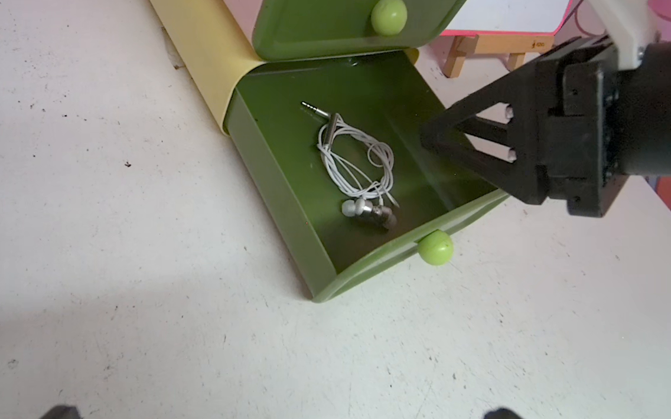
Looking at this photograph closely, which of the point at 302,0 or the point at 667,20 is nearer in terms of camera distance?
the point at 302,0

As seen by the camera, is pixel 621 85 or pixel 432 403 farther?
pixel 432 403

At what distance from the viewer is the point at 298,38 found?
0.801 ft

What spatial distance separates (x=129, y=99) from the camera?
279 millimetres

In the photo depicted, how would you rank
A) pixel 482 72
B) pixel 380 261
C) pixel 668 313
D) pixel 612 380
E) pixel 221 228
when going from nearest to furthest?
pixel 380 261 < pixel 221 228 < pixel 612 380 < pixel 668 313 < pixel 482 72

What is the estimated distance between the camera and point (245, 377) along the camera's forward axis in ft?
0.724

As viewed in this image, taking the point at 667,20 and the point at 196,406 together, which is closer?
the point at 196,406

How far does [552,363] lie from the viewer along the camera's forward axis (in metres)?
0.341

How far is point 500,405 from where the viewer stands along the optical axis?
0.971 ft

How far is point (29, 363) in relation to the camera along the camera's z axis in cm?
17.5

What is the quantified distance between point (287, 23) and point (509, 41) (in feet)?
1.358

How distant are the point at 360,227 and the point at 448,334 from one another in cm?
9.8

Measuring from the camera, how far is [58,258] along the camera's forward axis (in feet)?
0.667

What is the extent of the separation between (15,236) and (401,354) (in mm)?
246

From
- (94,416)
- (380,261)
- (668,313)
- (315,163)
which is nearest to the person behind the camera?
(94,416)

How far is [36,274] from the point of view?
19.4cm

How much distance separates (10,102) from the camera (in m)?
0.234

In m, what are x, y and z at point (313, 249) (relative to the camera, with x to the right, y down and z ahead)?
(-0.014, 0.022, 0.235)

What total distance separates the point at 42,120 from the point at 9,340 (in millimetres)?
135

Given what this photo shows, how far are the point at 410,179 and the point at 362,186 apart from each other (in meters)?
0.060

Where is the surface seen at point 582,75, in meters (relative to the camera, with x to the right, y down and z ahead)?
(0.112, -0.058, 0.197)

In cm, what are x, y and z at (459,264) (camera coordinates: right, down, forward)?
(10.3, 4.4, 35.3)

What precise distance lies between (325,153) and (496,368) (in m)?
0.203
